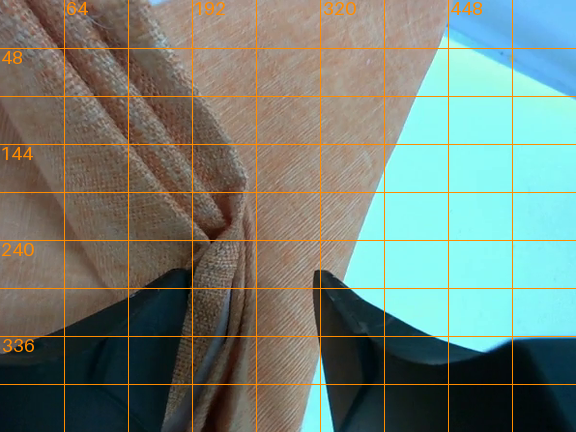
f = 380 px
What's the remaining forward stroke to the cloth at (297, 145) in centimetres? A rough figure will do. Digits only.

9

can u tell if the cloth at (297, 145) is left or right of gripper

right

